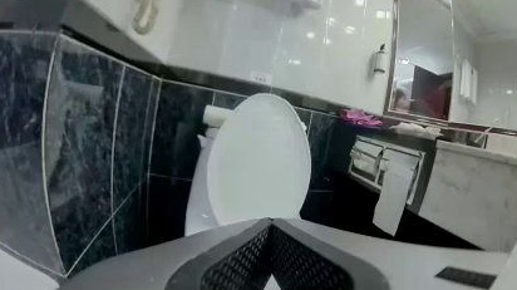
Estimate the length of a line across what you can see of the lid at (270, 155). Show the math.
Real size ≈ 34.5 cm
Endpoints: (208, 163), (309, 151)
Size in the image = √((309 − 208)² + (163 − 151)²) = 102 px
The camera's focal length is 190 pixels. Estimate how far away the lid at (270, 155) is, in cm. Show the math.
Depth = focal length × real size / size in the image = 190 × 34.5 / 102 = 64.3 cm
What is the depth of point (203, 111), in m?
0.768
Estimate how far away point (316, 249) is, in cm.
7.2
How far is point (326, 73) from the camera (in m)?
0.905
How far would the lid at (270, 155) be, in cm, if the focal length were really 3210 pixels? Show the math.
Depth = focal length × real size / size in the image = 3210 × 34.5 / 102 = 1085.7 cm
